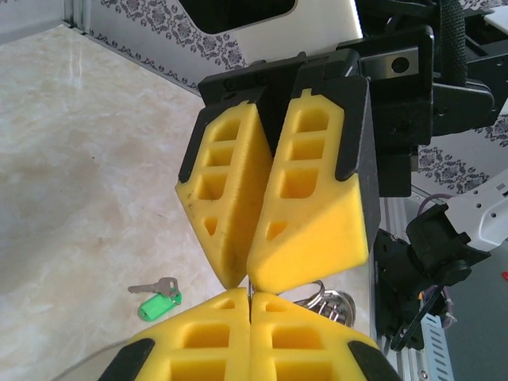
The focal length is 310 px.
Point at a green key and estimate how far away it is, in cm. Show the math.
Location: (159, 305)
Edge pixels: (154, 296), (165, 313)
Span in pixels = sqrt((165 - 154)**2 + (313 - 296)**2) = 20 px
Real span ~ 2.1 cm
Depth = focal length * real span / span in pixels = 310 * 2.1 / 20 = 32.5 cm
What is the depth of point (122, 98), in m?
0.542
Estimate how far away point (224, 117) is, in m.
0.118
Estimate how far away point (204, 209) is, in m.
0.100
